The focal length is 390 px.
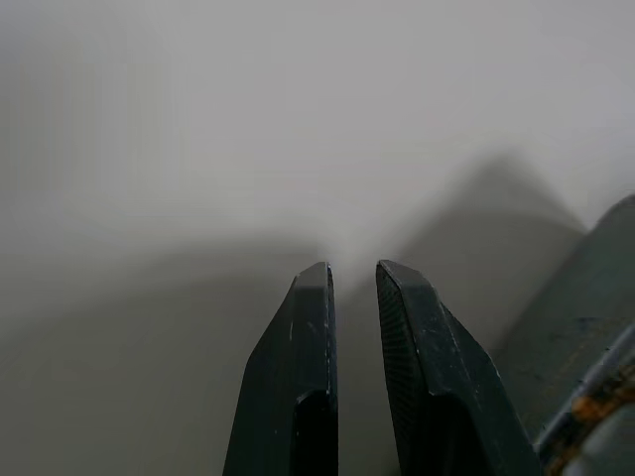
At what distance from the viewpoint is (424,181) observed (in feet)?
0.454

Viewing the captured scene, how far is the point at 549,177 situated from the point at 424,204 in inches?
2.37

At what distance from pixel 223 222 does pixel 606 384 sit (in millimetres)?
102

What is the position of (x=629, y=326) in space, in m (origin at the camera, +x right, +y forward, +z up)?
(0.066, 0.082, -0.018)

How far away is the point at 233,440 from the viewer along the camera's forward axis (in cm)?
5.5

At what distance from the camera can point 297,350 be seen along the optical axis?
6.5cm

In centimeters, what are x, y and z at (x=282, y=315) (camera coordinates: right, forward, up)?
(-0.7, 7.4, -1.4)

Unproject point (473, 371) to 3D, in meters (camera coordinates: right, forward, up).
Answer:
(0.025, 0.062, -0.021)

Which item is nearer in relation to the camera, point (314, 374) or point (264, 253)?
point (314, 374)

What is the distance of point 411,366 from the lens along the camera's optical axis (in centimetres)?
6.4

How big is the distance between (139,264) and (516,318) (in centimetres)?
12.2

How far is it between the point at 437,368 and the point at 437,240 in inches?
3.12

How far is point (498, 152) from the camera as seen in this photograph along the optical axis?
0.151 metres

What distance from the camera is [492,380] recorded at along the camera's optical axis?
6.2 cm

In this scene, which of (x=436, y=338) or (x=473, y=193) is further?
(x=473, y=193)

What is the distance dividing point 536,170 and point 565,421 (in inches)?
4.11

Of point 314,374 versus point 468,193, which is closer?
point 314,374

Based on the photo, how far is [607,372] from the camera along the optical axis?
81mm

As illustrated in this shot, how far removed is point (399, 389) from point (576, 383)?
40mm

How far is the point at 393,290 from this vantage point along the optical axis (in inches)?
3.17

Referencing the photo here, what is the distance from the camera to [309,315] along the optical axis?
72mm

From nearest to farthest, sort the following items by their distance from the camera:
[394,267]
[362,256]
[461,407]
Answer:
1. [461,407]
2. [394,267]
3. [362,256]

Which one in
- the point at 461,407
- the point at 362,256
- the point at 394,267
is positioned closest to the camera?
the point at 461,407
